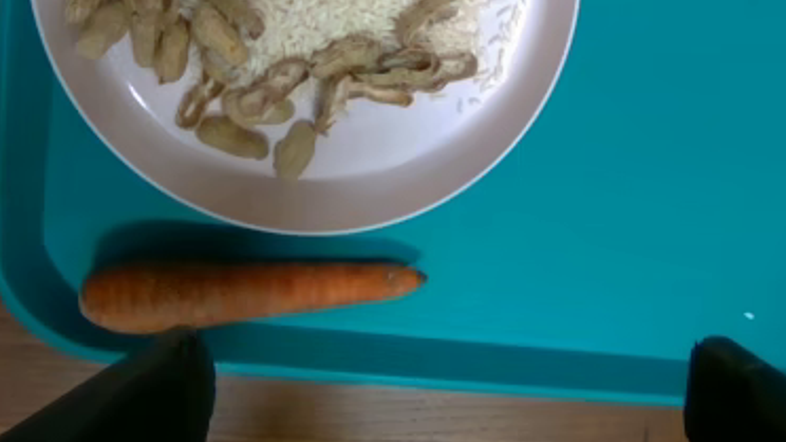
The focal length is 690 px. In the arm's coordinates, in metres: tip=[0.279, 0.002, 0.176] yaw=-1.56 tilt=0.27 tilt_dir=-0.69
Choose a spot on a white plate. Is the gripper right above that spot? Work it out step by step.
White plate: at (400, 159)
Spot straight below the gripper: (369, 99)
Offset right in the picture ~ 0.012 m
Offset up in the picture ~ -0.026 m
Picture right, in the arm's axes = (cos(yaw), sin(yaw)) = (cos(-1.56), sin(-1.56)) = (0.011, -1.000)
Picture up, in the arm's axes = (-sin(yaw), cos(yaw)) = (1.000, 0.011)
Move = offset right * picture right + offset up * picture up = 0.012 * (0.011, -1.000) + (-0.026) * (1.000, 0.011) = (-0.026, -0.012) m
New position = tip + move = (0.279, 0.002) + (-0.026, -0.012) = (0.253, -0.010) m
Length of the move = sqrt((-0.026)**2 + (-0.012)**2) = 0.029 m
Lined up (within 0.02 m)? 0.029 >= 0.02, so no
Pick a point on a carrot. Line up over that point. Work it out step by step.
Carrot: at (142, 299)
Spot straight below the gripper: (369, 99)
Offset right in the picture ~ -0.086 m
Offset up in the picture ~ -0.070 m
Picture right, in the arm's axes = (cos(yaw), sin(yaw)) = (cos(-1.56), sin(-1.56)) = (0.011, -1.000)
Picture up, in the arm's axes = (-sin(yaw), cos(yaw)) = (1.000, 0.011)
Move = offset right * picture right + offset up * picture up = -0.086 * (0.011, -1.000) + (-0.070) * (1.000, 0.011) = (-0.071, 0.085) m
New position = tip + move = (0.279, 0.002) + (-0.071, 0.085) = (0.208, 0.087) m
Length of the move = sqrt((-0.071)**2 + 0.085**2) = 0.111 m
Lined up before moving (within 0.02 m)? 0.111 >= 0.02, so no
